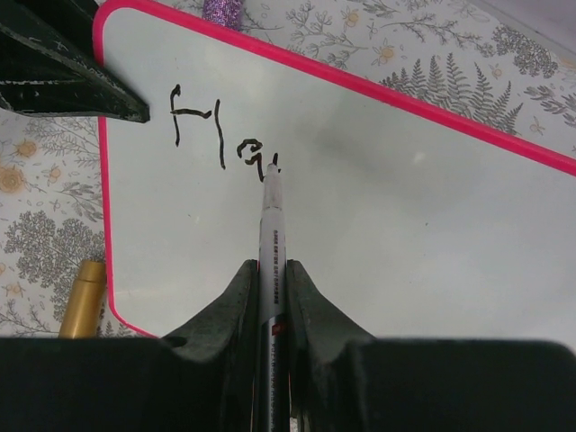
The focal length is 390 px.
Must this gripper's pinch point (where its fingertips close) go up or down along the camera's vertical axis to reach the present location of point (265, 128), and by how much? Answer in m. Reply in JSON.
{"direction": "up", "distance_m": 0.067}

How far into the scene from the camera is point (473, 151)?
0.18 meters

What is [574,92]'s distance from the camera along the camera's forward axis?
1.445ft

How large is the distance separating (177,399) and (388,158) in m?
0.18

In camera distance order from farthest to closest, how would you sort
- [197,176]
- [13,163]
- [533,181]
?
[13,163]
[197,176]
[533,181]

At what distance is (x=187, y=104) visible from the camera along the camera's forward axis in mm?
214

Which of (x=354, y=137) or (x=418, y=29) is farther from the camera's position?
(x=418, y=29)

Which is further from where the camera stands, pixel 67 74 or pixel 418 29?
pixel 418 29

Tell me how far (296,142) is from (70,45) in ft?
0.41

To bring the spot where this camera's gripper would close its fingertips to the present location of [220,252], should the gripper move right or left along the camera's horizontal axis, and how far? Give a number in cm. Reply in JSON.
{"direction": "left", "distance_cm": 4.2}

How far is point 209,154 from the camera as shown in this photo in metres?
0.23

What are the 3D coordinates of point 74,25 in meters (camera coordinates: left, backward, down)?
(0.117, -0.208, -0.104)

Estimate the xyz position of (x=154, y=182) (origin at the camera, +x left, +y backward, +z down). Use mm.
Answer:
(89, -255, -22)

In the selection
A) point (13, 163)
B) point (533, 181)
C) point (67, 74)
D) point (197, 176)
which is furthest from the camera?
point (13, 163)

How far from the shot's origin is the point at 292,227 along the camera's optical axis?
243 millimetres

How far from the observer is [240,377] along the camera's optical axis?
7.1 centimetres

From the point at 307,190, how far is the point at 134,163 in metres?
0.12

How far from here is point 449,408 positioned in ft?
0.10

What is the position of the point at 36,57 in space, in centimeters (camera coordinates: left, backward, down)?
(13.3, -19.9, -8.4)

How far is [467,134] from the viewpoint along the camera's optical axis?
0.18 meters

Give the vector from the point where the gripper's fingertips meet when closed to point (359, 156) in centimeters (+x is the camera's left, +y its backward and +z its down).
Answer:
(-4.3, -5.4, -5.1)

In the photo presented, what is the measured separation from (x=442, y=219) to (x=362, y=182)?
0.05 metres

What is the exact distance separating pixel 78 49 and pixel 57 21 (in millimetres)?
29

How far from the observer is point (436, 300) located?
9.59 inches

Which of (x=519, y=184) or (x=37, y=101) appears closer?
(x=519, y=184)

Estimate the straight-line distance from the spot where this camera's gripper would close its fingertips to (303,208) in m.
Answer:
0.09

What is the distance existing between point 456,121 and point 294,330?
13.8 centimetres
